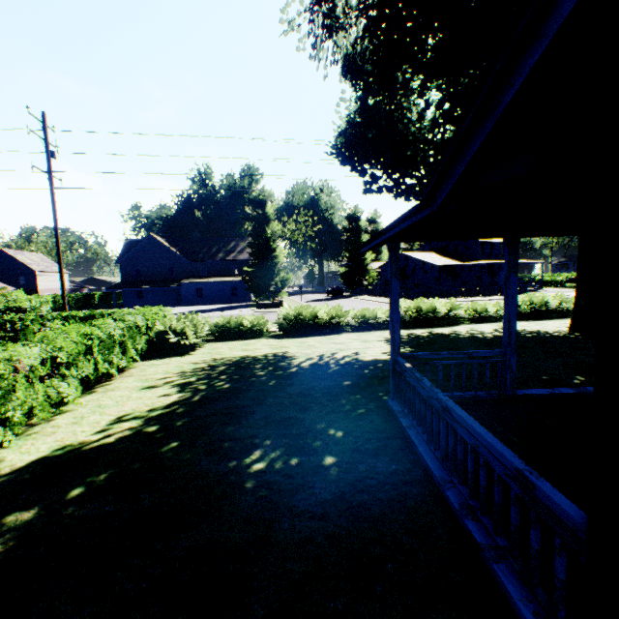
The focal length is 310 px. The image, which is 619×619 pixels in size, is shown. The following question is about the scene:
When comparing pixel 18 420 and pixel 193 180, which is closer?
pixel 18 420

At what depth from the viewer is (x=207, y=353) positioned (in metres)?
13.1

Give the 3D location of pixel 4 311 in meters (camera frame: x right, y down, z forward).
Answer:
(-29.33, 0.23, 29.75)

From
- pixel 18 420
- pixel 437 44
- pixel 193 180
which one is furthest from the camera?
pixel 193 180

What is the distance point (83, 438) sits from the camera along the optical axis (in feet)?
19.7

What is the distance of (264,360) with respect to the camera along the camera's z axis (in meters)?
11.5

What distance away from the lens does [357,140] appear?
1304 cm

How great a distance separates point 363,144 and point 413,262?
35235 millimetres

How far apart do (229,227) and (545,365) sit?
60.1 m

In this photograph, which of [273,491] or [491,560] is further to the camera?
[273,491]

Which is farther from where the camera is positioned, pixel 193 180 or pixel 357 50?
pixel 193 180

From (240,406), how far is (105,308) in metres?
50.4

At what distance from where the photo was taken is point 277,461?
16.3ft

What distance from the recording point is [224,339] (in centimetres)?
1611

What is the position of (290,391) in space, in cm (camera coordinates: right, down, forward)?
(-50, 216, 816)

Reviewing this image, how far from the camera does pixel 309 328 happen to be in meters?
17.1

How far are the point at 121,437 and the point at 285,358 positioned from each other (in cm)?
637

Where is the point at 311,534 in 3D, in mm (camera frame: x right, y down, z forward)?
(28, 2560, 3523)

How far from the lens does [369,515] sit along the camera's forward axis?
376 centimetres

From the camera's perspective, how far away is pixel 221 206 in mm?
65625

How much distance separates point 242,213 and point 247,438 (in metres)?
60.1

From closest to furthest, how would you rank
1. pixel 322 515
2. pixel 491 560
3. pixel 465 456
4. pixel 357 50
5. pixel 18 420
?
pixel 491 560 < pixel 322 515 < pixel 465 456 < pixel 18 420 < pixel 357 50

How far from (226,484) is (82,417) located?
4709 mm
